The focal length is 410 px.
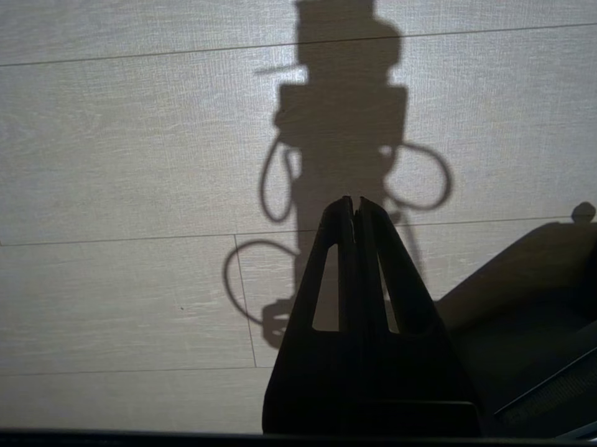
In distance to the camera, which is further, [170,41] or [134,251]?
[134,251]

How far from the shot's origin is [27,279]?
513 mm

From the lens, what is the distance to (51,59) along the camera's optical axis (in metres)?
0.411

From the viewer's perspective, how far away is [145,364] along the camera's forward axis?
1.809 ft

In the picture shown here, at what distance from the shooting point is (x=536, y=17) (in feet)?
1.201

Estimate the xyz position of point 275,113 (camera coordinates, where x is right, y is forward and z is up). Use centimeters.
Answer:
(-2.3, 41.5, 11.2)

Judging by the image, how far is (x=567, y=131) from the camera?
401mm

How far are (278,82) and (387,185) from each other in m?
0.156

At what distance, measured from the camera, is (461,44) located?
37.9 centimetres

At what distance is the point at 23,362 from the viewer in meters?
0.566

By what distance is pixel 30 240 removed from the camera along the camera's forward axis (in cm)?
49.1

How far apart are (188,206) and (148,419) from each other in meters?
0.343

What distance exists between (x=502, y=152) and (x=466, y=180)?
4.6 centimetres

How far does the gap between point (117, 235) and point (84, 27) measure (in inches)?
8.60

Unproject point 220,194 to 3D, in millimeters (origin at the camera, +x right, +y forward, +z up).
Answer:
(-85, 451, 32)

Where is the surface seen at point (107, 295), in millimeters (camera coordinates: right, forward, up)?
(-237, 512, -90)

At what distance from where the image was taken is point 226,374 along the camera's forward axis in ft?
1.801

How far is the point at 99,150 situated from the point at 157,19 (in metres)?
0.149

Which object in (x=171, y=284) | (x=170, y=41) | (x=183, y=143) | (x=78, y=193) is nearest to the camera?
(x=170, y=41)

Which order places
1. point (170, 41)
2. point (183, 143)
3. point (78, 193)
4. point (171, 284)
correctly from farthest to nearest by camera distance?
1. point (171, 284)
2. point (78, 193)
3. point (183, 143)
4. point (170, 41)

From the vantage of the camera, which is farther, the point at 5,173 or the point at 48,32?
the point at 5,173

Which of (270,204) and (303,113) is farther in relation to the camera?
(270,204)

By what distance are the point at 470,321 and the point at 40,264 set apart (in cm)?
53.0
